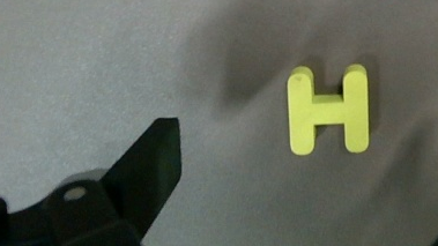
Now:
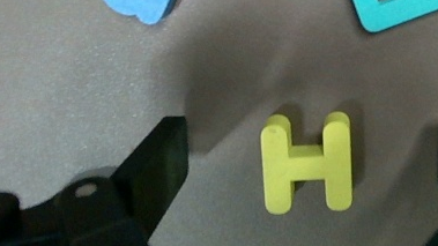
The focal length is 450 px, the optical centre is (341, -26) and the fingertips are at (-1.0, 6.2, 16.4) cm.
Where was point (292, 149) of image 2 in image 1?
[315, 97]
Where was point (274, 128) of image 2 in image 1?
[299, 77]
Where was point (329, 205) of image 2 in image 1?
[348, 147]
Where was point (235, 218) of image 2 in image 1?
[262, 161]
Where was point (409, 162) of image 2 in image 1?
[419, 112]
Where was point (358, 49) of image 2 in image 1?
[376, 5]
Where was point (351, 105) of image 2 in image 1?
[369, 58]
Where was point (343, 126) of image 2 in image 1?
[362, 76]
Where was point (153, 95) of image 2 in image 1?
[189, 47]
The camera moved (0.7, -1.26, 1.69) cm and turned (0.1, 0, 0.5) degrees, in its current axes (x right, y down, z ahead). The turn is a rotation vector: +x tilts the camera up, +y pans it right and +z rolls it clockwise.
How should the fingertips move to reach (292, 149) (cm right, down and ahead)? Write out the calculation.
In image 1: (315, 97)
Lens distortion: small
With the camera's turn undone = (315, 97) rotated by (-0.1, 0, -0.5) degrees = (316, 98)
Shift in y = 98 − 149 = -51 px
Pixels from centre = 98 − (-26) = 124 px
Depth = (focal length × move down − pixels from centre × move ahead) ÷ shift = (450 × (-1.26) − 124 × 1.69) ÷ (-51) = (-567 − 209.56) ÷ (-51) = -776.56 ÷ (-51) = 15.2 cm
Right of the camera = (x − centre x) × depth ÷ focal length = (292 − 341) × 15.2 ÷ 450 = -1.7 cm
Down from the camera = (y − centre y) × depth ÷ focal length = (149 − (-26)) × 15.2 ÷ 450 = 5.9 cm
From the fingertips = (right, down, depth) − fingertips = (-1.7, 5.9, 15.2) − (-1.0, 6.2, 16.4) = (-0.7, -0.3, -1.2) cm
Between the fingers? yes
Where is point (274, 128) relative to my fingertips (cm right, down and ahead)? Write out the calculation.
In image 1: (299, 77)
Lens distortion: small
With the camera's turn undone = (299, 77) rotated by (-0.1, 0, -0.5) degrees = (300, 78)
Shift in y = 78 − 128 = -50 px
Pixels from centre = 78 − (-26) = 104 px
Depth = (focal length × move down − pixels from centre × move ahead) ÷ shift = (450 × (-1.26) − 104 × 1.69) ÷ (-50) = (-567 − 175.76) ÷ (-50) = -742.76 ÷ (-50) = 14.9 cm
Right of the camera = (x − centre x) × depth ÷ focal length = (274 − 341) × 14.9 ÷ 450 = -2.2 cm
Down from the camera = (y − centre y) × depth ÷ focal length = (128 − (-26)) × 14.9 ÷ 450 = 5.1 cm
From the fingertips = (right, down, depth) − fingertips = (-2.2, 5.1, 14.9) − (-1.0, 6.2, 16.4) = (-1.2, -1.1, -1.5) cm
Between the fingers? maybe
